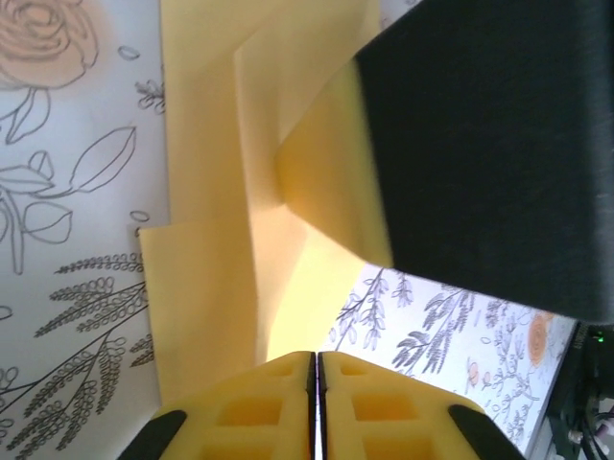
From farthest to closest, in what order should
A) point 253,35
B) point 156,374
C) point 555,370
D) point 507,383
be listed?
point 555,370
point 507,383
point 253,35
point 156,374

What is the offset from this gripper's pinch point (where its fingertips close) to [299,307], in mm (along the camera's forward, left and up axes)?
(34, 5, 8)

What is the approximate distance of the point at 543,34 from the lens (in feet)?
0.144

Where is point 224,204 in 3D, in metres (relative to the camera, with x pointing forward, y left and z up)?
(0.109, 0.025, 0.008)

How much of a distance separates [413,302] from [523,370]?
15.4 cm

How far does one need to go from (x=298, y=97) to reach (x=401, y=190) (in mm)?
80

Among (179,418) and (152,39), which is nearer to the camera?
(179,418)

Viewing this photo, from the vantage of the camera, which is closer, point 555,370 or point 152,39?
point 152,39

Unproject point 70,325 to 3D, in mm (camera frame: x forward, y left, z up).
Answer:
(83, 54, -21)

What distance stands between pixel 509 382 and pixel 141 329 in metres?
0.247

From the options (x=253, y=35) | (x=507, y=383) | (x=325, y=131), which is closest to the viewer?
(x=325, y=131)

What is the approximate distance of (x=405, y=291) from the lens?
16.8 cm

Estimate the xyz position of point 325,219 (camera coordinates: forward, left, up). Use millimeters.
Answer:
(82, -3, 2)

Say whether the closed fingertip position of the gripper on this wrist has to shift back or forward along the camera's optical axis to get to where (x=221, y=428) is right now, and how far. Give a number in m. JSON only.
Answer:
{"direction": "back", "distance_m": 0.035}

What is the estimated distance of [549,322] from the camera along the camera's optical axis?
302 mm

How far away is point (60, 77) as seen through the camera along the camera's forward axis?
82mm

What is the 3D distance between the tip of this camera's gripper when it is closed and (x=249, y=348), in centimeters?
2.9

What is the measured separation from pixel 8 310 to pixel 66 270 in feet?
0.041

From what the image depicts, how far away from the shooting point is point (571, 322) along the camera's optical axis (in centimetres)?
34.5

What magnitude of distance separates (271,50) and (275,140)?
0.096 ft

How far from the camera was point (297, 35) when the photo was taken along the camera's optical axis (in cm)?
12.8

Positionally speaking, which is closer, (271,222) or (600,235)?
(600,235)

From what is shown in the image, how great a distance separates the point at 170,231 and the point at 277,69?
0.064 meters

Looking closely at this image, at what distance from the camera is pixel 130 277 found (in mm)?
92

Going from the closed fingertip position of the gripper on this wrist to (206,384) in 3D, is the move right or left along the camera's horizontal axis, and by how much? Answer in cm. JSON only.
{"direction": "left", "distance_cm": 3.1}

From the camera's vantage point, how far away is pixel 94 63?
0.087 m

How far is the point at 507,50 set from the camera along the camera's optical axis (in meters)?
0.047
